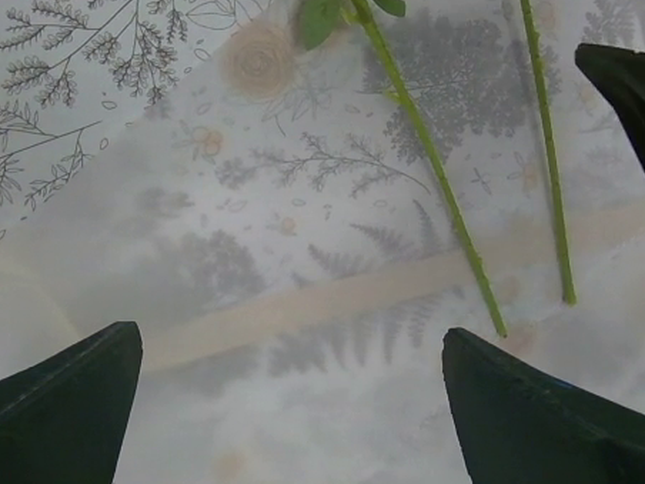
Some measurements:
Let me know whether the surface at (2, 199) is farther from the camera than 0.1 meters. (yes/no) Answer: Yes
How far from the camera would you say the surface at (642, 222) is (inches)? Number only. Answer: 15.9
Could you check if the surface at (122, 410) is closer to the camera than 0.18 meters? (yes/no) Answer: Yes
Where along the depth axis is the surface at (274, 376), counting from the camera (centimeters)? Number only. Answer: 35.2
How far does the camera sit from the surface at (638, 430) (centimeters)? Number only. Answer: 8.0
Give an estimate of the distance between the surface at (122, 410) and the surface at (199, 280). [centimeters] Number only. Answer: 19.6
